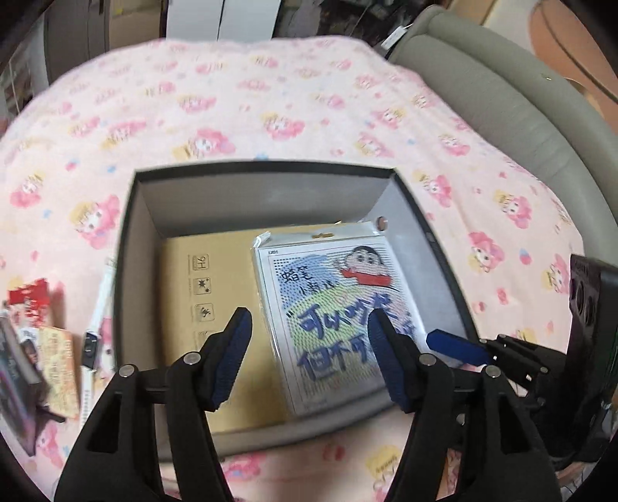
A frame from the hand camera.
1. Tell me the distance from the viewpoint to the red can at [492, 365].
not in the image
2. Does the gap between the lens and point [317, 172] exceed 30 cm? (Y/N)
N
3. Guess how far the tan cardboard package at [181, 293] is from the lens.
21.7 cm
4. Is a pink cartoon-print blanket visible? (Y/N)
Y
